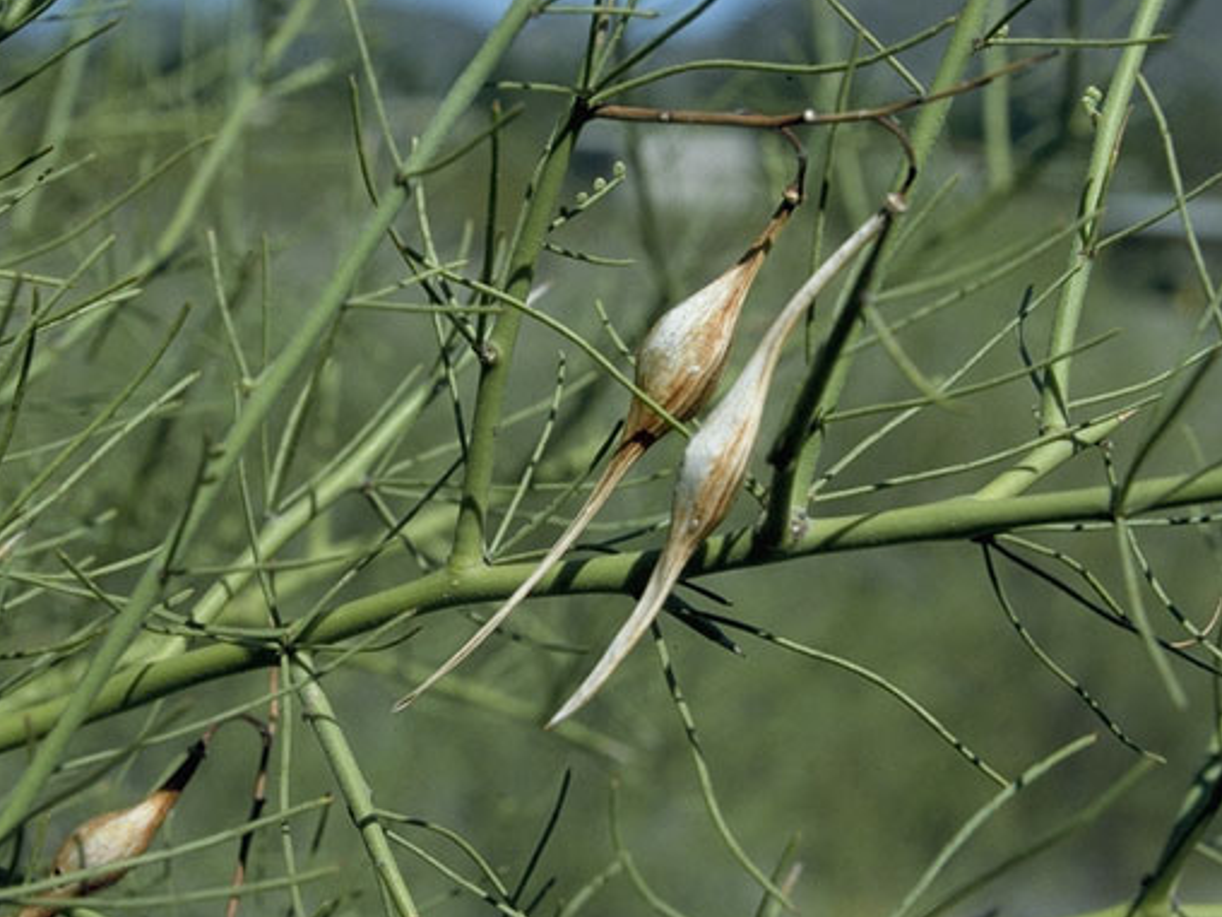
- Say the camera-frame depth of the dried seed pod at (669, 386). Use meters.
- Roughly 0.217 m.
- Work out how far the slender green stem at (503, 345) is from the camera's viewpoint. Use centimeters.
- Roughly 22.5 cm.
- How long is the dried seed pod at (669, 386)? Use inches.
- Roughly 2.4 in.
